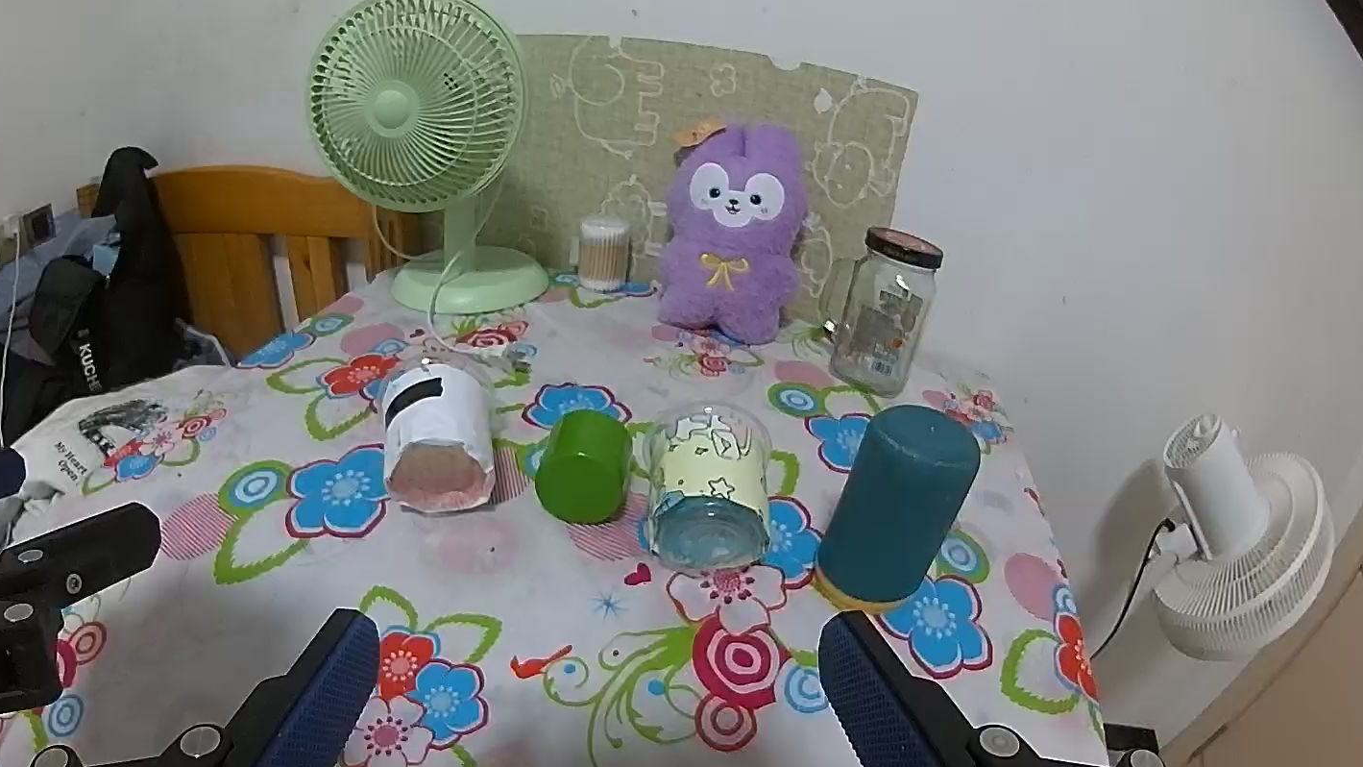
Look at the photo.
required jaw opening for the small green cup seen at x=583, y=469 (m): 0.05
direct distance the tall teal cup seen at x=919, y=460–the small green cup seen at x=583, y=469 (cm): 17
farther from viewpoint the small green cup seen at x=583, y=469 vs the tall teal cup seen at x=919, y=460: small green cup
